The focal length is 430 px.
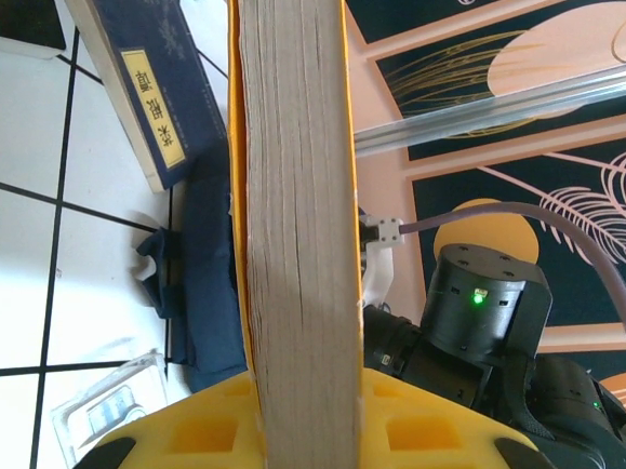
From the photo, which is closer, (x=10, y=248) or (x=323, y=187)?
(x=323, y=187)

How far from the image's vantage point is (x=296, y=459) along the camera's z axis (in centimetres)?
6.2

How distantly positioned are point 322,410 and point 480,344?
23.5 cm

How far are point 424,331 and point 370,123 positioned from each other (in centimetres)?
66.0

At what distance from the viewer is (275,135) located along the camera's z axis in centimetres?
6.3

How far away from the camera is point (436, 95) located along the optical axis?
2.610 feet

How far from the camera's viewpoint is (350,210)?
62mm

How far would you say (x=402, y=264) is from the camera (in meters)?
0.846

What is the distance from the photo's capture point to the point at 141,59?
1.097 ft

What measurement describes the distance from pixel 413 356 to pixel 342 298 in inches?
9.89

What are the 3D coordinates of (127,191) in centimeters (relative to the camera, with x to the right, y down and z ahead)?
(-13.9, -3.2, 31.6)

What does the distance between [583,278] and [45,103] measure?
794mm

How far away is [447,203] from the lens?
0.842m

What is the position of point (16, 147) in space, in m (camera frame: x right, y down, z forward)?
(-0.173, -0.051, 0.243)

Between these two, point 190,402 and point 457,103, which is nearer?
point 190,402

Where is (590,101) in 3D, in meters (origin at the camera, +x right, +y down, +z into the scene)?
(0.499, -0.240, 0.773)

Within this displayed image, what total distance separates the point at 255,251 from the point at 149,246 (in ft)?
0.917

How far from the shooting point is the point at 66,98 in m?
0.278

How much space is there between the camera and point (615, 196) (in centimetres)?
73.3

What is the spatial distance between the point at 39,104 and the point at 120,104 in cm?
6.4

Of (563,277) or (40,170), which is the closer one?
(40,170)

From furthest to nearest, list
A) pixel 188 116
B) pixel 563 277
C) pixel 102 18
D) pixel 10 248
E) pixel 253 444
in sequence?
1. pixel 563 277
2. pixel 188 116
3. pixel 102 18
4. pixel 10 248
5. pixel 253 444

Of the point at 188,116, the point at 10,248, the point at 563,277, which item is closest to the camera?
the point at 10,248
